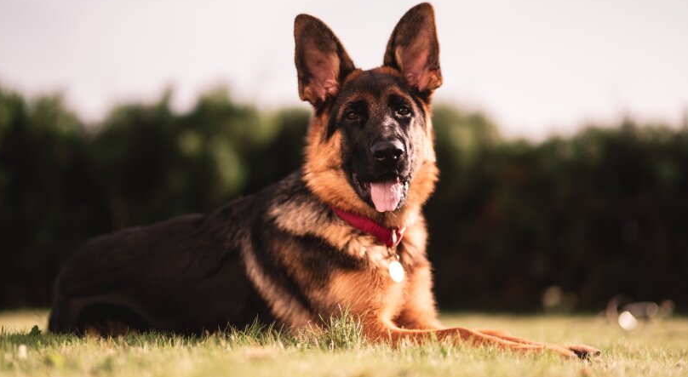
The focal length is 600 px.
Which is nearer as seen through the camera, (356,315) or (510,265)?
(356,315)

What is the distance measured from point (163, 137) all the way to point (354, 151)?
9.55m

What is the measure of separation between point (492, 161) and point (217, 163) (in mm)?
6124

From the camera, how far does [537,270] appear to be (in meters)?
12.9

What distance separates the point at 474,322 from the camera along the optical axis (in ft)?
33.6

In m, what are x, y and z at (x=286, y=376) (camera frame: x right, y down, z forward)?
(-0.28, 0.92, 2.95)

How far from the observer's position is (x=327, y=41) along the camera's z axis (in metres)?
5.17

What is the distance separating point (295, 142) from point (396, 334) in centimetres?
980

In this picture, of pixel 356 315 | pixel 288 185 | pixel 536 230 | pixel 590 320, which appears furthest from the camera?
pixel 536 230

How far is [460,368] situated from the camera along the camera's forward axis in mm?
3298

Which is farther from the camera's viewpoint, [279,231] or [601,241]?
[601,241]

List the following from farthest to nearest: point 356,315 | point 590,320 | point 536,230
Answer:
point 536,230, point 590,320, point 356,315

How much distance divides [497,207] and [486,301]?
2128 millimetres

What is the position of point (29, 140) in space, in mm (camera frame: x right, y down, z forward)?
(-6956, -1054, 13248)

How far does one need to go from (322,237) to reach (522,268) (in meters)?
9.41

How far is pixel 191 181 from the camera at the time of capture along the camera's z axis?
12.9 m

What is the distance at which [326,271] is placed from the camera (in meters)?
4.60

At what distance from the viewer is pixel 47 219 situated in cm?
1295

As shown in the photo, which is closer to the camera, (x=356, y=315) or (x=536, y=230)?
(x=356, y=315)

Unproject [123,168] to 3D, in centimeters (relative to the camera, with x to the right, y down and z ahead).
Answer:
(-490, -44, 1334)

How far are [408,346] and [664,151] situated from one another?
1077 cm

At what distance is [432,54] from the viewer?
5308 mm

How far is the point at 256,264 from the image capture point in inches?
190
